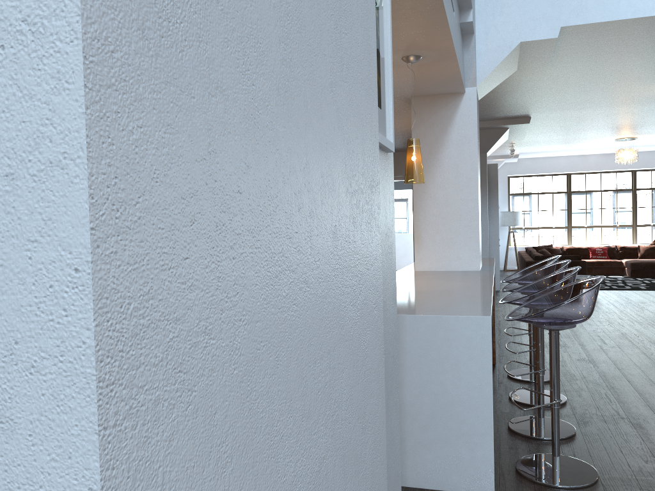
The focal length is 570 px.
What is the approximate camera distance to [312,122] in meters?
0.51

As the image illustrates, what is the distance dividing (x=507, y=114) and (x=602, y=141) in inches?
182

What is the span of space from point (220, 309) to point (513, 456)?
10.6ft

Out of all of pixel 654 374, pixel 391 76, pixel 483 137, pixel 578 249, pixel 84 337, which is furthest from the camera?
pixel 578 249

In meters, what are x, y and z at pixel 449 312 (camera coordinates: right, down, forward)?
(0.61, 0.33, 2.83)

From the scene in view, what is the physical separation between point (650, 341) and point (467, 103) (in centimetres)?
326

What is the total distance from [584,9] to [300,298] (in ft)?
17.6

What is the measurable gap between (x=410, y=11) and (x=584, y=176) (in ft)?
44.3

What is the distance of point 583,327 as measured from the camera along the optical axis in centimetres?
689

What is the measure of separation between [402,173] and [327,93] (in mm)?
8902

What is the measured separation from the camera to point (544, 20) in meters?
4.98

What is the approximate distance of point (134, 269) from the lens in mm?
257

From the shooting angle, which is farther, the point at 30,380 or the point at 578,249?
the point at 578,249

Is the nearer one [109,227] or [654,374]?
[109,227]

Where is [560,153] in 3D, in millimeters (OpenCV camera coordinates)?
(5881, -2322, 14349)

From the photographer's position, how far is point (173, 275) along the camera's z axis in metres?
0.29

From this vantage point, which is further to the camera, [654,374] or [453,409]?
[654,374]

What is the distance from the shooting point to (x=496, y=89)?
723 cm

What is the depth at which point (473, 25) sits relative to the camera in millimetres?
4668

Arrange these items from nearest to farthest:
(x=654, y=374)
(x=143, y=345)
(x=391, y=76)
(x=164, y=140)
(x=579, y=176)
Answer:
(x=143, y=345) < (x=164, y=140) < (x=391, y=76) < (x=654, y=374) < (x=579, y=176)

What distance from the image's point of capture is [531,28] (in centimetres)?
501

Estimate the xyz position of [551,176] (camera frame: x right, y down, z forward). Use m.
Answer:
(6.06, -1.86, 15.32)

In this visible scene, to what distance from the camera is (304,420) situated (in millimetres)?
477
